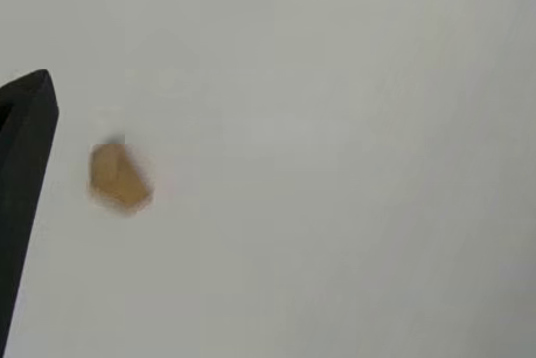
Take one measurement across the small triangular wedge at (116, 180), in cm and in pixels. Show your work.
True span ≈ 5.0 cm
Endpoints: (96, 144), (134, 211)
Span in the image = √((134 - 96)² + (211 - 144)²) = 77 px
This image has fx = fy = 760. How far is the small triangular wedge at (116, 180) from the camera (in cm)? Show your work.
Distance from the camera = focal length × true span / span in the image = 760 × 5.0 / 77 = 49.4 cm
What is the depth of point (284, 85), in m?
0.46
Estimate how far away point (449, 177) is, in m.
0.44
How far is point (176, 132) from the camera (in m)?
0.48
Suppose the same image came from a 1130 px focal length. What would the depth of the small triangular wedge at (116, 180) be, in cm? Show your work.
Distance from the camera = focal length × true span / span in the image = 1130 × 5.0 / 77 = 73.4 cm
